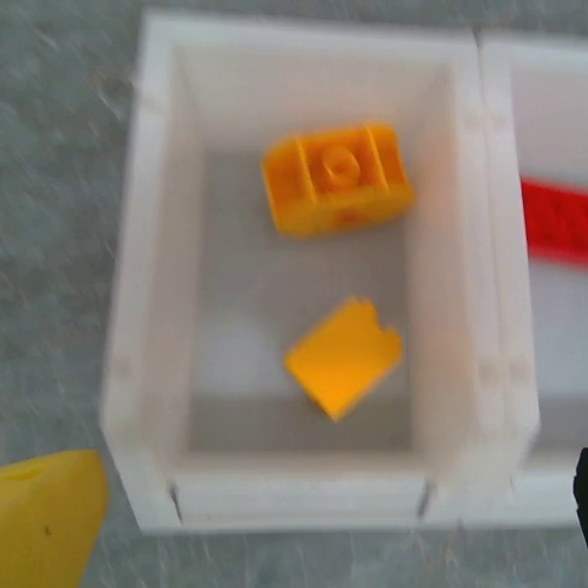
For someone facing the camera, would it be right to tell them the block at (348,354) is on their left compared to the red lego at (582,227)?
No
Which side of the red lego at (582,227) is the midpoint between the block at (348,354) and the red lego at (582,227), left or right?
Left
